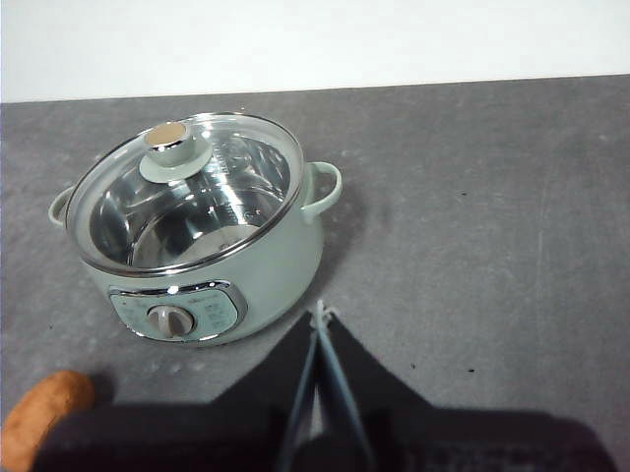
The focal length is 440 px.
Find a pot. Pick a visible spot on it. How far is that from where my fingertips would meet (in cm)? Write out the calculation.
Where the fingertips would meet: pixel (322, 320), depth ≈ 13.4 cm
Pot: pixel (197, 270), depth ≈ 36.5 cm
Ahead = object depth - fingertip depth = 36.5 - 13.4 = 23.1 cm
Right of the fingertips ≈ -10.3 cm
Down from the fingertips ≈ 0.4 cm
Straight-line distance = sqrt(ahead^2 + right^2 + down^2) = sqrt(23.1^2 + (-10.3)^2 + 0.4^2) = 25.3 cm
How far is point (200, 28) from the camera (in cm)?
75.4
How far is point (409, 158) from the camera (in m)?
0.628
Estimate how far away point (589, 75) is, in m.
0.703
